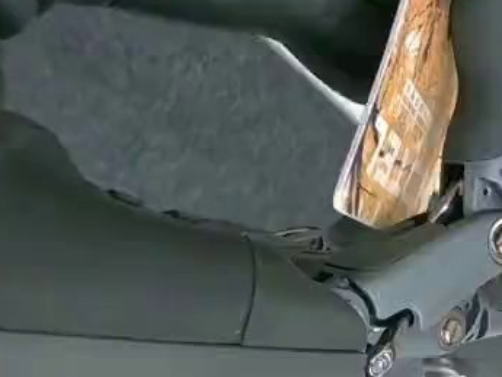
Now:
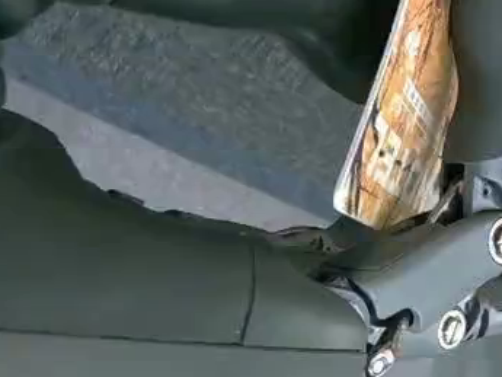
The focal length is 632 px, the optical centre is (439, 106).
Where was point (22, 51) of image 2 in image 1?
out of view
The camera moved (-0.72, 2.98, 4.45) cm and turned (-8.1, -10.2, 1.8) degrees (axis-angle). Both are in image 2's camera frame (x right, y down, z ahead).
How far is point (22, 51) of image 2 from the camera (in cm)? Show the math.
Same point in image 1: out of view, so can't triangulate
Estimated depth ≈ 126.4 cm
